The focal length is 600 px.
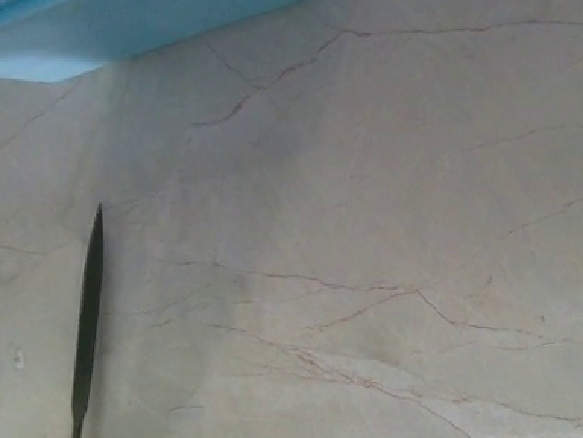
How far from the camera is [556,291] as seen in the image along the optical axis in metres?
0.17

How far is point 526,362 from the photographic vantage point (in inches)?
6.91

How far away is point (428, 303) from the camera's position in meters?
0.19

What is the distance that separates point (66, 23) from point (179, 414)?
14.7 centimetres

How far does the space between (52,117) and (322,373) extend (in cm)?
15.1

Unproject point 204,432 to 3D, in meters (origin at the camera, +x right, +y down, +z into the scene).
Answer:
(-0.034, 0.084, 0.233)

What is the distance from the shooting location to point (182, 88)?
0.735ft

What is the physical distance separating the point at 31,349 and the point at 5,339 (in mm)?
16

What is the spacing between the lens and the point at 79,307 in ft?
0.84

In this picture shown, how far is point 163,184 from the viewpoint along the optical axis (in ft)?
0.76

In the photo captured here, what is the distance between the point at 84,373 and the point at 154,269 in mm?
62

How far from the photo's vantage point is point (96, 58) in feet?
0.73

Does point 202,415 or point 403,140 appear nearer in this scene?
point 403,140

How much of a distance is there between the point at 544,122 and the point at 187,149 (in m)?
0.12

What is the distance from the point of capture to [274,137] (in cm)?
20.9

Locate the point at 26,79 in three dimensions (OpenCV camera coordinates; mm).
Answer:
(-98, -51, 235)

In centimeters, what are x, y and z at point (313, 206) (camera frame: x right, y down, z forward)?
(0.8, -0.4, 20.4)

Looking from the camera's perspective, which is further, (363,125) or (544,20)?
(363,125)

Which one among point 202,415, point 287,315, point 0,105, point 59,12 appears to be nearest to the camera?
point 59,12

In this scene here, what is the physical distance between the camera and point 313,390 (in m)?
0.21

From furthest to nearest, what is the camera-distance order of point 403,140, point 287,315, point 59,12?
point 287,315 > point 403,140 > point 59,12

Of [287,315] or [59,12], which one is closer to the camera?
[59,12]

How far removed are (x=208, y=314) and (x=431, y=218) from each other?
0.306 feet
